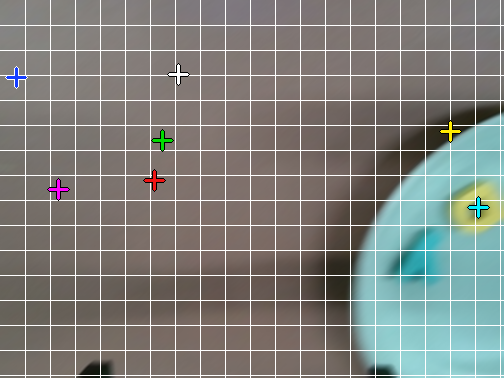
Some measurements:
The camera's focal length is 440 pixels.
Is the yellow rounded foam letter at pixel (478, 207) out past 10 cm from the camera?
yes

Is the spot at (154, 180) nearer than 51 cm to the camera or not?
yes

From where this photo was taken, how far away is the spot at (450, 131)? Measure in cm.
23

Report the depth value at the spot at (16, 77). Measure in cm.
23

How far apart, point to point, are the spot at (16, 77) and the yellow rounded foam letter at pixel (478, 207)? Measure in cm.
25

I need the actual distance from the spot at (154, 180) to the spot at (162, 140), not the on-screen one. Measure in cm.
2

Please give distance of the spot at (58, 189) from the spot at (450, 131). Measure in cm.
21

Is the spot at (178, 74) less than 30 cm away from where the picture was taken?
yes

